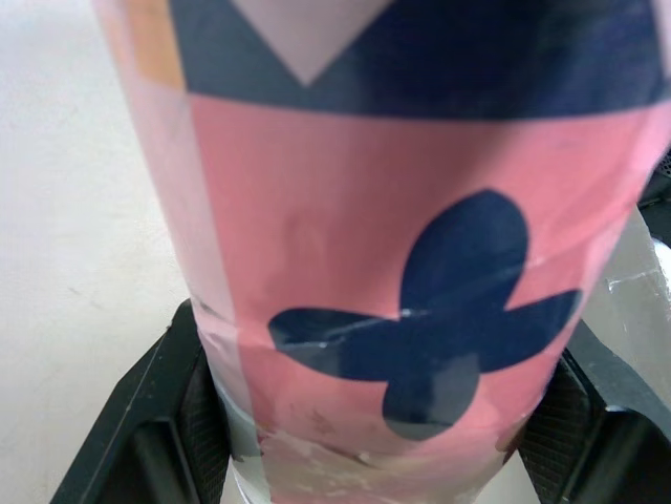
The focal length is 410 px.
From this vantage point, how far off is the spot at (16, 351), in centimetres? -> 11.6 centimetres
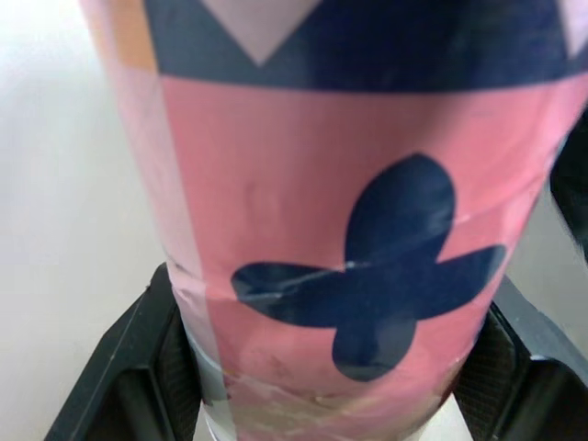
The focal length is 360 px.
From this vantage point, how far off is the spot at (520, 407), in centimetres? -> 6.0 centimetres
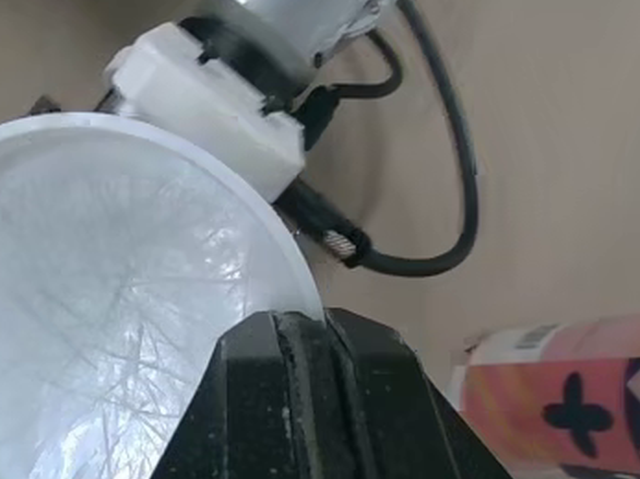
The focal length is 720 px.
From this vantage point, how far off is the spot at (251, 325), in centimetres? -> 8.4 centimetres
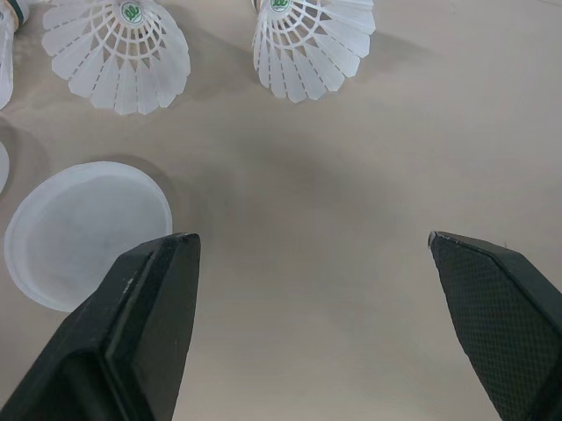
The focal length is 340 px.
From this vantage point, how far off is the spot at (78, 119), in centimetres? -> 17.8 centimetres
